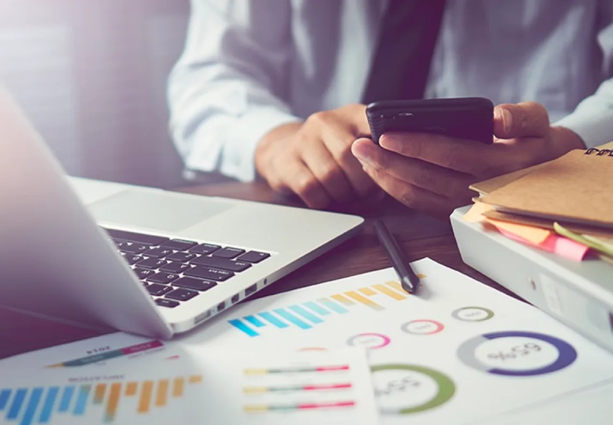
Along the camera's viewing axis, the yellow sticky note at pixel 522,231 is 82.8 cm out.
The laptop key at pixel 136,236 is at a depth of 100.8 cm.
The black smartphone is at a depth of 91.9 cm.
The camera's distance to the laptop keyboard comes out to 91.8 cm.
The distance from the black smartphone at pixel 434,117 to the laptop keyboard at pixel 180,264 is 26.4 cm.
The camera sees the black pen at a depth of 92.8 cm.
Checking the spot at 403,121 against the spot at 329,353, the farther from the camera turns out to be the spot at 403,121.
